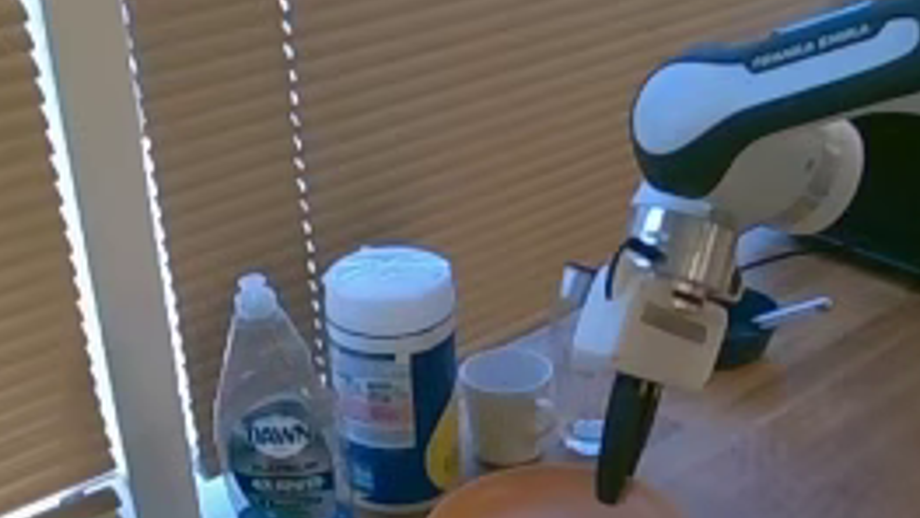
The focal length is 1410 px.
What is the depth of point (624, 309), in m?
1.005
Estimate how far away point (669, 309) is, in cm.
107.6
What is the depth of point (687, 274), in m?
1.053
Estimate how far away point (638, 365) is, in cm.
104.8
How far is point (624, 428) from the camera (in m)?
1.086
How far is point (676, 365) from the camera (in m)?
1.108
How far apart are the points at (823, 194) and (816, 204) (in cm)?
0.9
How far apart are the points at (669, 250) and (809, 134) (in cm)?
13.9
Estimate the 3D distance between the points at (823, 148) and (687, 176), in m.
0.109
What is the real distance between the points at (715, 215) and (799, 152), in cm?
10.6
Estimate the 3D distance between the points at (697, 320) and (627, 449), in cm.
12.5
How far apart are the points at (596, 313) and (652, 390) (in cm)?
11.2
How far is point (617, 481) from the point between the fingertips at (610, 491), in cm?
1.6
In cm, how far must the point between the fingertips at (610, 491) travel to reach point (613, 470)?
2.1
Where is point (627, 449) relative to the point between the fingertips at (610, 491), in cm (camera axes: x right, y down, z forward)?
1.2, -3.3, -1.9
